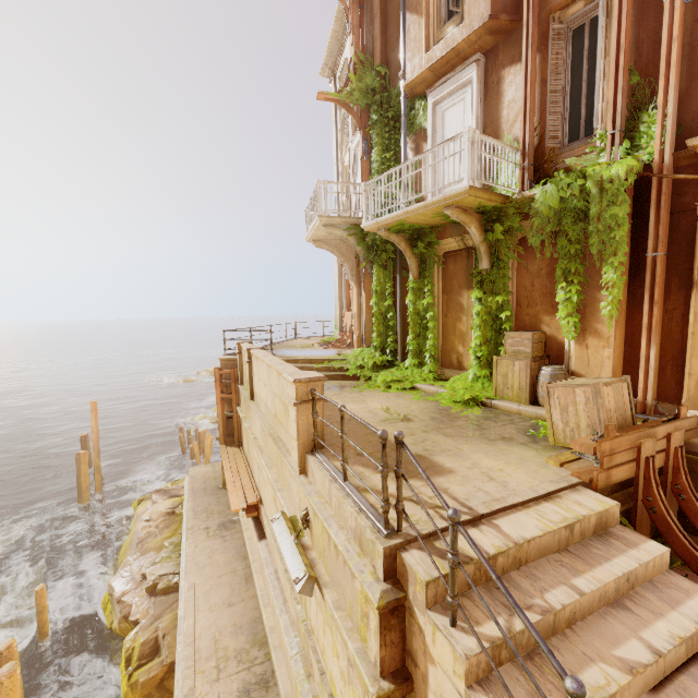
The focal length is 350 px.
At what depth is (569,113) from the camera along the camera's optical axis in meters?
7.44

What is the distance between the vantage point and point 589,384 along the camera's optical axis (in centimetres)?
500

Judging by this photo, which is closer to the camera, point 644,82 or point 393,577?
point 393,577

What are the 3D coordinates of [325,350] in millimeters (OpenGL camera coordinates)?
(-988, -69, -14711)

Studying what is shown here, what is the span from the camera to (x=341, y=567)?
3.97 meters

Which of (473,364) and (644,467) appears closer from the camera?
(644,467)

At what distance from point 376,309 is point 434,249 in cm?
294

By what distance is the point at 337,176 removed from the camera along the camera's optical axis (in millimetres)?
16562

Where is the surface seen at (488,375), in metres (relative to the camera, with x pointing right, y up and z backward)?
(3.38, -0.65, -8.48)

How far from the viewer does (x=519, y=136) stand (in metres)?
7.90

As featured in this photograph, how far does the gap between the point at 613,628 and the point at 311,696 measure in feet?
14.2

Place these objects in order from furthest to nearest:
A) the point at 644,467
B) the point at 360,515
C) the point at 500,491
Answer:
the point at 644,467 → the point at 500,491 → the point at 360,515

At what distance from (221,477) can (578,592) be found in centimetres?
1390

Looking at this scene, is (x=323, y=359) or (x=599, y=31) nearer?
(x=599, y=31)

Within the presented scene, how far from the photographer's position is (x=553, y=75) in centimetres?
727

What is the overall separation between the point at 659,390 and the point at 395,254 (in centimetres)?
741

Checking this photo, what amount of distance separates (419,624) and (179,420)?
121 feet

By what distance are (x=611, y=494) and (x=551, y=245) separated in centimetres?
470

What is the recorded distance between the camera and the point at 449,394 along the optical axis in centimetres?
826

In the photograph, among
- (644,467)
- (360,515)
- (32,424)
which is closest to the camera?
(360,515)

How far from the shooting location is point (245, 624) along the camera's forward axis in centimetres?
761

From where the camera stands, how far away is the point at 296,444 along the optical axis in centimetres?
556

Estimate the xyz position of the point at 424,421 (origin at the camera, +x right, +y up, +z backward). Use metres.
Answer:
(1.49, -1.43, -6.87)
